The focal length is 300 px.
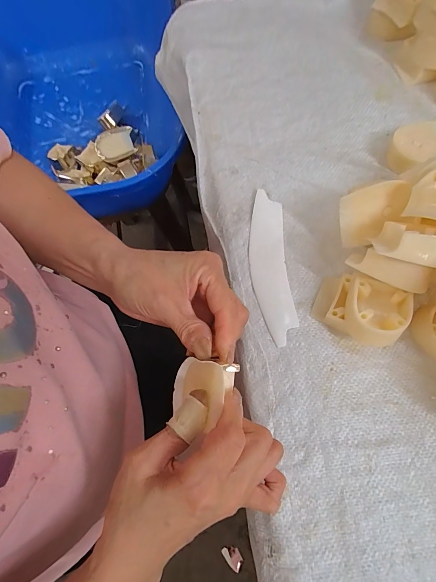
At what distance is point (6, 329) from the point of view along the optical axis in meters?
0.19

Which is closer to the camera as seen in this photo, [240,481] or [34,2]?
[240,481]

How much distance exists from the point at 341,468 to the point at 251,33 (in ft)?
1.61

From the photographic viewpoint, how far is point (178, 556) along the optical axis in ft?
2.57

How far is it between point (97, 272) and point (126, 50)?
30.29 inches

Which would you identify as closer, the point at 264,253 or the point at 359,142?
the point at 264,253

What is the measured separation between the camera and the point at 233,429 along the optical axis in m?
0.16

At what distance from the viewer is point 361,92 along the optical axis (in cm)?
36.4

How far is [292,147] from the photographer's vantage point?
1.117 feet

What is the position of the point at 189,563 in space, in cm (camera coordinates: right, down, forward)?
(-7.9, 76.9, 76.9)

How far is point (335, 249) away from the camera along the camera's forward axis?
28.9cm

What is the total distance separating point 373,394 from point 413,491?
0.08 metres

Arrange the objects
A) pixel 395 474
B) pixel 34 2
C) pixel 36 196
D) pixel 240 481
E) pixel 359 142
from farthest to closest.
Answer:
pixel 34 2 > pixel 359 142 > pixel 36 196 > pixel 395 474 > pixel 240 481

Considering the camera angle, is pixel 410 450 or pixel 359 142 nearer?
pixel 410 450

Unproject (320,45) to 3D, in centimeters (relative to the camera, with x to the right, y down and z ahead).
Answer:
(12.6, -28.8, 39.5)

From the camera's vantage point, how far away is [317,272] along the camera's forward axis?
290mm

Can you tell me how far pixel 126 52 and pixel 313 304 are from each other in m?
0.81

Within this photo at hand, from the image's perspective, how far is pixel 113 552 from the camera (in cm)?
15.7

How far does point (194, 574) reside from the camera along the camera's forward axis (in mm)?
757

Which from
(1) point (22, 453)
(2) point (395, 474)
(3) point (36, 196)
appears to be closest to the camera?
(1) point (22, 453)

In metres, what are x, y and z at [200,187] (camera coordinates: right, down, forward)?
(-0.017, -0.110, 0.357)

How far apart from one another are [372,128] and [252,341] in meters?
0.27

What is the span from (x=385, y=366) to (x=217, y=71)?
377 mm
